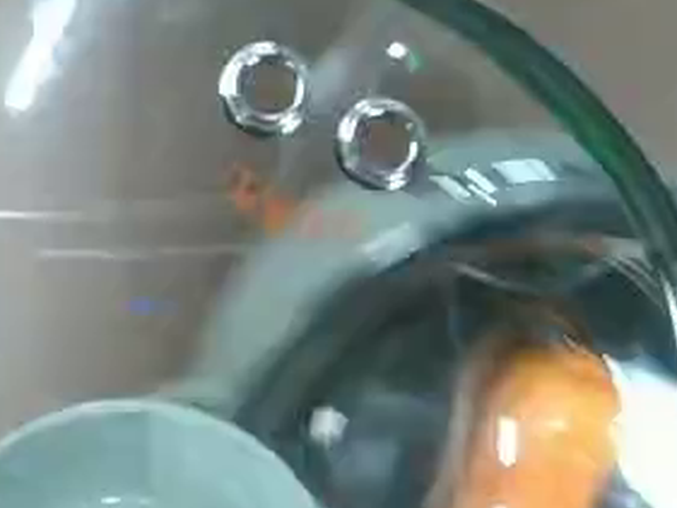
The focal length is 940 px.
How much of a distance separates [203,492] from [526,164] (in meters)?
0.117

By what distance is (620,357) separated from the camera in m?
0.239

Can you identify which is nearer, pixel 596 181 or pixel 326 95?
pixel 596 181

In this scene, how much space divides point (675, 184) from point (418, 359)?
0.800 ft

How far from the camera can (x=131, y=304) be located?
0.329 m

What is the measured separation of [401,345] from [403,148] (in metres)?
0.055

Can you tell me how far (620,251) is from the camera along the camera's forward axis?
0.221 metres

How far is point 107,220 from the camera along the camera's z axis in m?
0.325

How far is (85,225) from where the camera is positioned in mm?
331

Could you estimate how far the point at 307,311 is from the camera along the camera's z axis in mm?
266

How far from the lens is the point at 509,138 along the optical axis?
0.734 ft

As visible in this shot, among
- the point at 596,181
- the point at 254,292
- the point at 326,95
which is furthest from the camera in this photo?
the point at 254,292

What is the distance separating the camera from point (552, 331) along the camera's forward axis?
0.807 feet

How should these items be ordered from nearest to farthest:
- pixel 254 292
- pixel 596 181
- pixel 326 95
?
pixel 596 181
pixel 326 95
pixel 254 292

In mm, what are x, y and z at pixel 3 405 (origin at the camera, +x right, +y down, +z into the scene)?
(-133, 60, 355)

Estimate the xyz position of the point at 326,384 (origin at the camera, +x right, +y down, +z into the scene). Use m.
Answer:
(-0.004, 0.037, 0.266)

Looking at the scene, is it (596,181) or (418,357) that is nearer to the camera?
(596,181)

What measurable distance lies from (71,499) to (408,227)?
0.133m

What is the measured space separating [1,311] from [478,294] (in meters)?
0.194

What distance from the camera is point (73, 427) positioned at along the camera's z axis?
0.150m

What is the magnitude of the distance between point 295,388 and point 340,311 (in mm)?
27

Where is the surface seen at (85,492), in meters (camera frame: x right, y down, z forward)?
(-0.039, 0.037, 0.139)

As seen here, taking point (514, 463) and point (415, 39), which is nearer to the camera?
point (415, 39)
